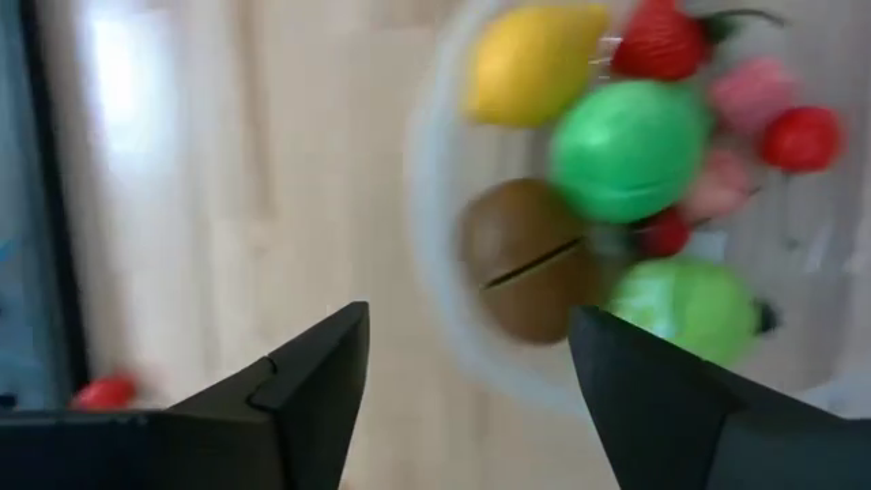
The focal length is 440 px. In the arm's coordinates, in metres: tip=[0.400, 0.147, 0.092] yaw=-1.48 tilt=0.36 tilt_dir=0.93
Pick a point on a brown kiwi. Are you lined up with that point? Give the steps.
Brown kiwi: pixel (527, 259)
Spot straight below the gripper: (509, 283)
Offset right in the image: about 0.007 m
Offset up in the image: about 0.009 m
Image right, in the arm's axes = (cos(yaw), sin(yaw)) = (cos(-1.48), sin(-1.48)) = (0.091, -0.996)
Image up, in the arm's axes = (-sin(yaw), cos(yaw)) = (0.996, 0.091)
Move = offset right * image right + offset up * image up = 0.007 * (0.091, -0.996) + 0.009 * (0.996, 0.091) = (0.010, -0.006) m
Target = tip + move = (0.400, 0.147) + (0.010, -0.006) = (0.410, 0.141) m
Distance to move = sqrt(0.010^2 + (-0.006)^2) = 0.012 m
Lined up (within 0.02 m)? 0.012 < 0.02, so yes
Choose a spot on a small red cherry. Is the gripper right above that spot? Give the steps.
Small red cherry: pixel (663, 230)
Spot straight below the gripper: (509, 283)
Offset right in the image: about 0.056 m
Offset up in the image: about 0.020 m
Image right, in the arm's axes = (cos(yaw), sin(yaw)) = (cos(-1.48), sin(-1.48)) = (0.091, -0.996)
Image up, in the arm's axes = (-sin(yaw), cos(yaw)) = (0.996, 0.091)
Move = offset right * image right + offset up * image up = 0.056 * (0.091, -0.996) + 0.020 * (0.996, 0.091) = (0.025, -0.054) m
Target = tip + move = (0.400, 0.147) + (0.025, -0.054) = (0.425, 0.093) m
Distance to move = sqrt(0.025^2 + (-0.054)^2) = 0.060 m
Lined up (within 0.02 m)? 0.060 >= 0.02, so no
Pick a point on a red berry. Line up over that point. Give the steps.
Red berry: pixel (799, 147)
Spot straight below the gripper: (509, 283)
Offset right in the image: about 0.099 m
Offset up in the image: about 0.049 m
Image right, in the arm's axes = (cos(yaw), sin(yaw)) = (cos(-1.48), sin(-1.48)) = (0.091, -0.996)
Image up, in the arm's axes = (-sin(yaw), cos(yaw)) = (0.996, 0.091)
Move = offset right * image right + offset up * image up = 0.099 * (0.091, -0.996) + 0.049 * (0.996, 0.091) = (0.058, -0.094) m
Target = tip + move = (0.400, 0.147) + (0.058, -0.094) = (0.458, 0.053) m
Distance to move = sqrt(0.058^2 + (-0.094)^2) = 0.110 m
Lined up already (within 0.02 m)? 0.110 >= 0.02, so no
